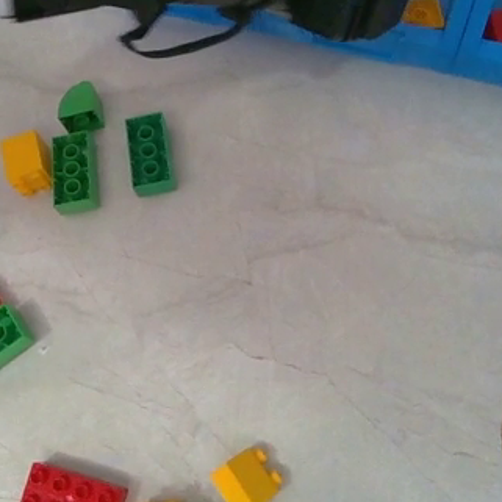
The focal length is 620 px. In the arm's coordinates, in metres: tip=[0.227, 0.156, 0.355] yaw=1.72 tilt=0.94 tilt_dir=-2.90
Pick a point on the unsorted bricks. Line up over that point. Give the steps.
Unsorted bricks: pixel (74, 172)
Spot straight below the gripper: (267, 476)
Gap right in the picture ≈ -0.143 m
Gap up in the picture ≈ 0.226 m
Picture right, in the arm's axes = (cos(yaw), sin(yaw)) = (cos(1.72), sin(1.72)) = (-0.149, 0.989)
Picture up, in the arm's axes = (-sin(yaw), cos(yaw)) = (-0.989, -0.149)
Move = gap right × picture right + gap up × picture up = -0.143 × (-0.149, 0.989) + 0.226 × (-0.989, -0.149) = (-0.202, -0.175) m
Goal = tip + move = (0.227, 0.156) + (-0.202, -0.175) = (0.025, -0.019) m
Distance to move = √((-0.202)² + (-0.175)²) = 0.267 m
Already lined up (within 0.02 m)? 0.267 ≥ 0.02, so no
